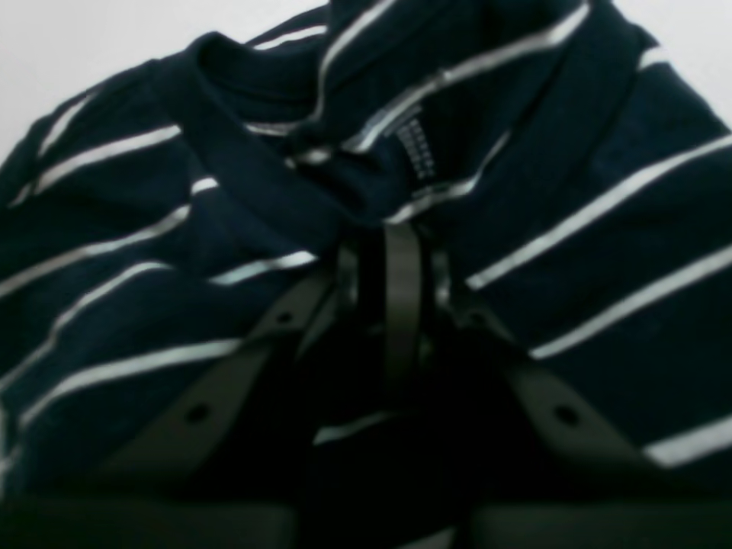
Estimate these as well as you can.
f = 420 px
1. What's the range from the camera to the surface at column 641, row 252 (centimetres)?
10.5 cm, roughly.
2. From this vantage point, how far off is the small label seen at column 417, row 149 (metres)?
Close to 0.129 m.
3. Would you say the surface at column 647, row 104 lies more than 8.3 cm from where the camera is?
yes
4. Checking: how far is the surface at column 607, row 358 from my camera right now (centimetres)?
It's roughly 10.2 cm from the lens.
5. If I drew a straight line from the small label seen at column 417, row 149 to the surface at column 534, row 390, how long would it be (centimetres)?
~8.7 cm
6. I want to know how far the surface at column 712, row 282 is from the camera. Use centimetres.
I'd estimate 9.8 cm.
